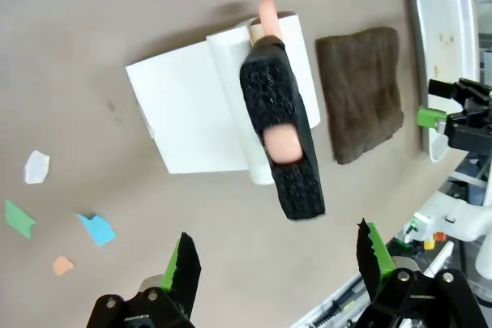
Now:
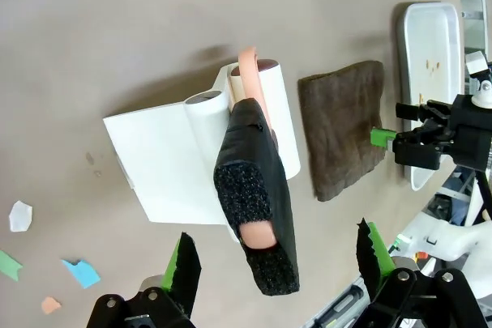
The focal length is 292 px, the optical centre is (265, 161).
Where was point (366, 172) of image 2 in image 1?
[385, 139]
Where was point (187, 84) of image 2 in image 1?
hidden
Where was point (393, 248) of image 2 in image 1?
[411, 228]
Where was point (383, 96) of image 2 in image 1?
[399, 64]
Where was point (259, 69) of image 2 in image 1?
[279, 17]
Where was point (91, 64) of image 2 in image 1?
[115, 15]
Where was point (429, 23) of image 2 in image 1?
out of view
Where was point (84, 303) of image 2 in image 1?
[98, 262]
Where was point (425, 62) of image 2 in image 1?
[438, 35]
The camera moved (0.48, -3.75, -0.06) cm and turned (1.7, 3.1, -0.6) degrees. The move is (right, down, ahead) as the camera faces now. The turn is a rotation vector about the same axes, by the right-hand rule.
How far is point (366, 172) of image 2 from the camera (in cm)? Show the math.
Match in image 1: (385, 139)
Lens distortion: too large to triangulate
Depth: about 45.8 cm
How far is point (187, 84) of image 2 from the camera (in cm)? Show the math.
Match in image 1: hidden, so can't triangulate
Depth: about 24.7 cm
